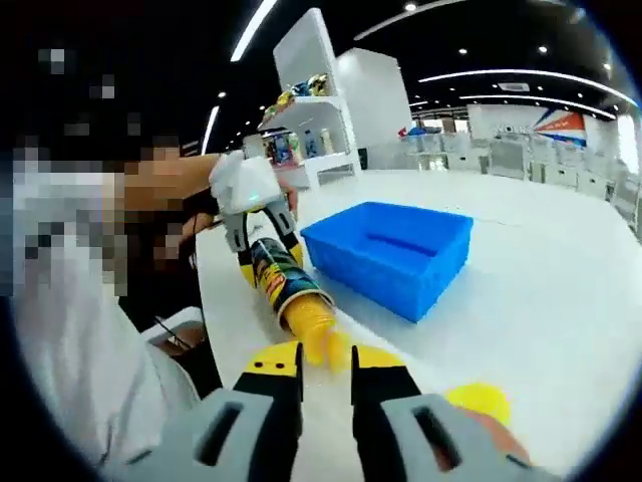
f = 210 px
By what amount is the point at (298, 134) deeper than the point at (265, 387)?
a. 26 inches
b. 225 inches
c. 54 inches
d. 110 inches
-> c
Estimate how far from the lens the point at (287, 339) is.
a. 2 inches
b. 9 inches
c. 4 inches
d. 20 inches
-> b
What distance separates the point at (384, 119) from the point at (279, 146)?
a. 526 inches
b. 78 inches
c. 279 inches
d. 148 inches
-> b
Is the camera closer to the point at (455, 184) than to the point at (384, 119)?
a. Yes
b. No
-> a
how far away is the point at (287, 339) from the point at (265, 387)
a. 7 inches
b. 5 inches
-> a
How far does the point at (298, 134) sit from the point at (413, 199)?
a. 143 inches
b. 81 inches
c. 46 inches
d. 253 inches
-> c
